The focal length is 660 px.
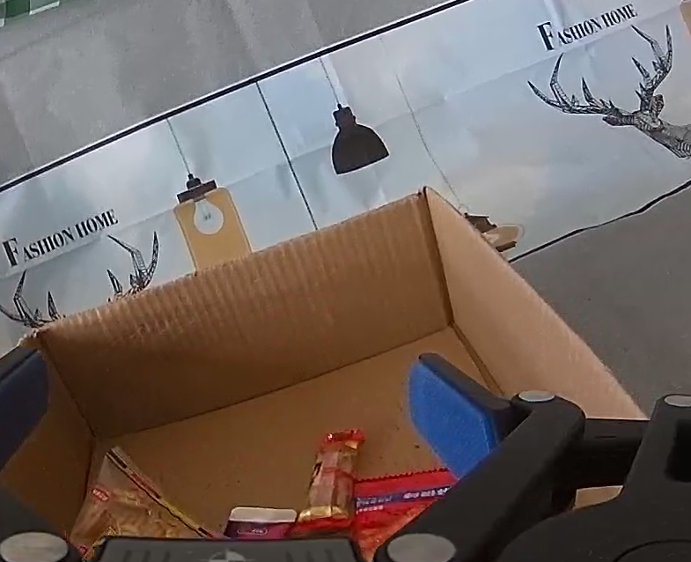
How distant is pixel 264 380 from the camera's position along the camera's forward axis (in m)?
0.436

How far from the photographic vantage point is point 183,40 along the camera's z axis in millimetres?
610

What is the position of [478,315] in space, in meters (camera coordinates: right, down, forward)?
(0.077, 0.021, 0.373)

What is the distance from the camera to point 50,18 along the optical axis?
0.577 m

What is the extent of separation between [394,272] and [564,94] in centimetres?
36.4

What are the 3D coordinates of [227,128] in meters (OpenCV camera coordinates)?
(-0.116, -0.152, 0.636)

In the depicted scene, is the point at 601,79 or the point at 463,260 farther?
the point at 601,79

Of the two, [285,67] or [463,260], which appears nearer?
[463,260]

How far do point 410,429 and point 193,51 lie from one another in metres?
0.437

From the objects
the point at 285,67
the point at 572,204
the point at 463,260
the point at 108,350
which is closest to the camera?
the point at 463,260

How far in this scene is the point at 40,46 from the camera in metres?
0.584

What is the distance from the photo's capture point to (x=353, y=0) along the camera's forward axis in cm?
62.5

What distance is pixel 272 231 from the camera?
2.145 feet

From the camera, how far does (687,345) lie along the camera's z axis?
381mm

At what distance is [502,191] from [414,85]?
0.144 m

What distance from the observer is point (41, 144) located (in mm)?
614

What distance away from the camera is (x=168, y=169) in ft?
2.094

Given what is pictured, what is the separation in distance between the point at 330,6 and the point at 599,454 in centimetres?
61.4

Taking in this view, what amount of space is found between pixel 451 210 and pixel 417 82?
32.8 centimetres

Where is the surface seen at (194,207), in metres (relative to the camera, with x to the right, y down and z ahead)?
(-0.151, -0.074, 0.648)

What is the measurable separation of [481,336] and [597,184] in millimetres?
267

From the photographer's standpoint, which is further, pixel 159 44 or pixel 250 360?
pixel 159 44

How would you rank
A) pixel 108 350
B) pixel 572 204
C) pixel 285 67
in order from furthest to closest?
pixel 285 67 > pixel 572 204 > pixel 108 350
